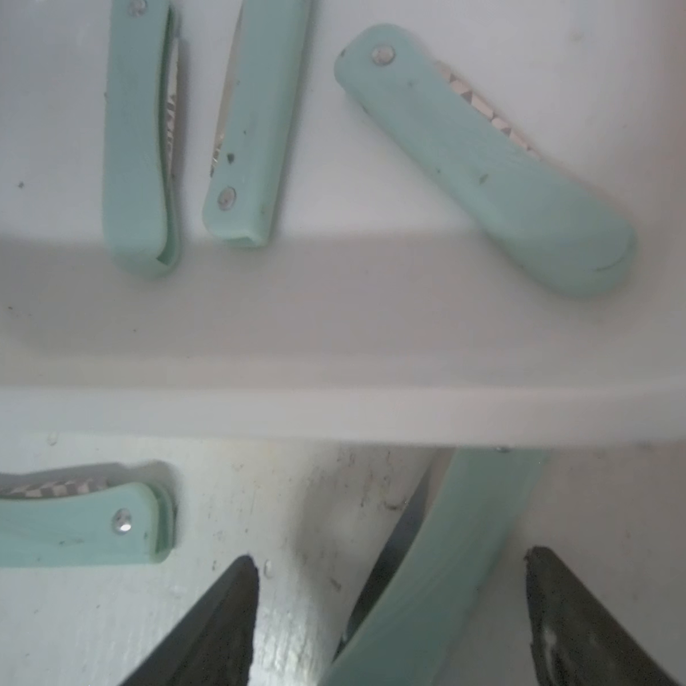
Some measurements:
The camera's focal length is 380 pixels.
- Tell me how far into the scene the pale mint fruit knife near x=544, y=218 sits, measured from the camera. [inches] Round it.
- 4in
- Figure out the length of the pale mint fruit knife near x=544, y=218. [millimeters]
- 98mm
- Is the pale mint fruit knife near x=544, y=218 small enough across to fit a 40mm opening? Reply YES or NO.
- YES
